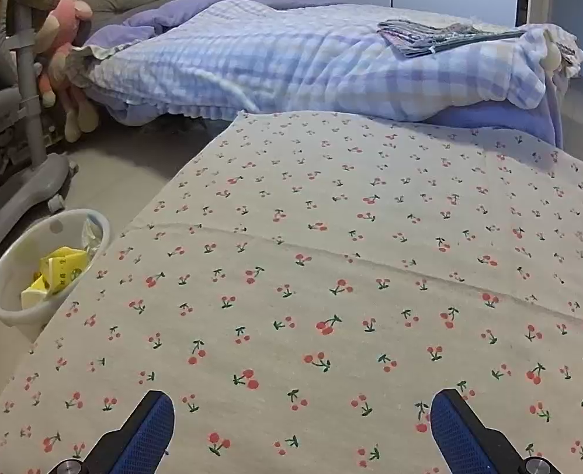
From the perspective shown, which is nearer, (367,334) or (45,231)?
(367,334)

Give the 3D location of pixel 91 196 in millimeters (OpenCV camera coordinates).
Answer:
(-684, -163, 1105)

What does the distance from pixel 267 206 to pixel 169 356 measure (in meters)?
0.179

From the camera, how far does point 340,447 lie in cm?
17.0

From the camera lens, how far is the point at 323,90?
571 millimetres

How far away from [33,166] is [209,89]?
2.959 ft

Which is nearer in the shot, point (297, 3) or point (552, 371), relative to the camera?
point (552, 371)

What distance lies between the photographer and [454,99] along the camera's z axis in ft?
1.400

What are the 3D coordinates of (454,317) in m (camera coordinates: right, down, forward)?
(0.116, 0.054, 0.231)

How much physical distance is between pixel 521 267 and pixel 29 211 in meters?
1.459

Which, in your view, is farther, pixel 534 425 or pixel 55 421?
pixel 55 421

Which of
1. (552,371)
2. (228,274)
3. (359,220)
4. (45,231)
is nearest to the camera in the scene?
(552,371)

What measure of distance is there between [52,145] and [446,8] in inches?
95.92

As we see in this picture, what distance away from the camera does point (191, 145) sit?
1.286 meters

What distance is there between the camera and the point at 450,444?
0.085 metres

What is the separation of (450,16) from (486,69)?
52.80 inches

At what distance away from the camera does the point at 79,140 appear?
5.161 ft

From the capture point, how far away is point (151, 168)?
1189 millimetres

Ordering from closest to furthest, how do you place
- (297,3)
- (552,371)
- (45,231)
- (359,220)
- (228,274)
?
(552,371) → (228,274) → (359,220) → (45,231) → (297,3)

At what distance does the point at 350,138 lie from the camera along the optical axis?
1.510 ft

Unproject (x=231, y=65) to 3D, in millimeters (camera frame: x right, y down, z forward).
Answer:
(-133, -384, 728)

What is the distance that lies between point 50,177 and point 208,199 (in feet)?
3.541

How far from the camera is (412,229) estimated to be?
30.8cm
